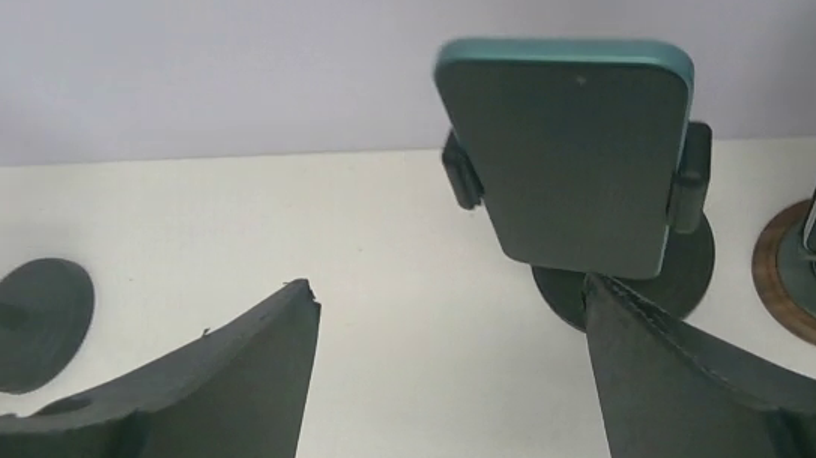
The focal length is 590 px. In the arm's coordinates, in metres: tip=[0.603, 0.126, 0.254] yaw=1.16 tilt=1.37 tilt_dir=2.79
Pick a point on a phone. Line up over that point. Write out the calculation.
Phone: at (568, 126)
Going straight down, the gripper lands at: (561, 423)
Error right in the image ~ 0.033 m
Error up in the image ~ 0.052 m
Image right, in the arm's axes = (cos(yaw), sin(yaw)) = (cos(1.16), sin(1.16)) = (0.399, 0.917)
Image up, in the arm's axes = (-sin(yaw), cos(yaw)) = (-0.917, 0.399)
Move = error right * image right + error up * image up = 0.033 * (0.399, 0.917) + 0.052 * (-0.917, 0.399) = (-0.035, 0.051) m
Goal = tip + move = (0.603, 0.126) + (-0.035, 0.051) = (0.568, 0.177) m
Length of the move = sqrt((-0.035)**2 + 0.051**2) = 0.062 m
Already lined up (within 0.02 m)? 0.062 >= 0.02, so no
